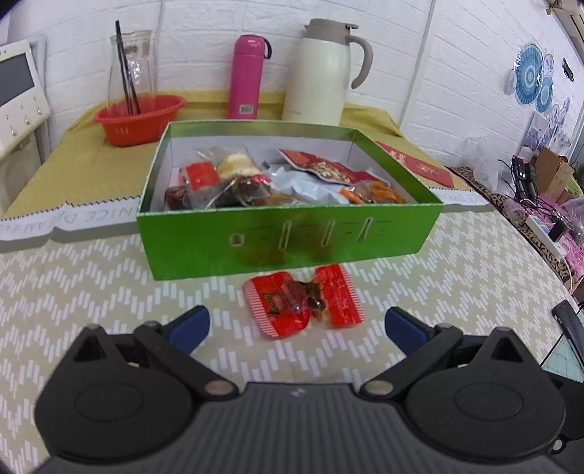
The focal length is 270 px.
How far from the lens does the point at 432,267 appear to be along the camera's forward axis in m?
0.282

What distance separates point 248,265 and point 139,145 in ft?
1.139

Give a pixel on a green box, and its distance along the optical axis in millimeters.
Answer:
(288, 241), 219 millimeters

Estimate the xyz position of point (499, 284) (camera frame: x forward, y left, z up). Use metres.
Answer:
(0.280, -0.258, -0.055)

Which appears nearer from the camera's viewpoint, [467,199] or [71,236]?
[71,236]

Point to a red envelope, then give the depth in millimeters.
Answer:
(420, 166), 524 millimeters

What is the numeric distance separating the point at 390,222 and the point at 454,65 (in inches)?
30.52

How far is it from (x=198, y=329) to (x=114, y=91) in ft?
1.538

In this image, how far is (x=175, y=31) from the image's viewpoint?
1.294 ft

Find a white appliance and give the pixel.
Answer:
(18, 95)

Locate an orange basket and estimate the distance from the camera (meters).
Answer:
(139, 119), 0.344 meters

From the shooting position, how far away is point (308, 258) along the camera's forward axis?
242 mm

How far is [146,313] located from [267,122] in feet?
0.932

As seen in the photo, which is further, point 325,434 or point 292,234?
point 292,234

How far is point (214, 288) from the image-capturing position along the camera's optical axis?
0.213m

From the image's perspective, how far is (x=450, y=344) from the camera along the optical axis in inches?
2.93

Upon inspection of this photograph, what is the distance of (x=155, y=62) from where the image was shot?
424 mm

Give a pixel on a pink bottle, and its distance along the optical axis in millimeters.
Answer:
[248, 77], 462 millimeters

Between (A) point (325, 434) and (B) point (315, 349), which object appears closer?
(A) point (325, 434)

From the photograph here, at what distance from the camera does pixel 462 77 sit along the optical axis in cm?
65.6

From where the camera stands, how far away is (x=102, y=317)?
16.7 centimetres

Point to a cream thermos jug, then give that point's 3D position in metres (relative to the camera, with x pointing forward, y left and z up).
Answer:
[325,71], at (0.463, -0.049, 0.341)

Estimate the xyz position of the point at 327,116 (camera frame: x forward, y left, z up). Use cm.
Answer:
(53.0, -5.7, 26.7)
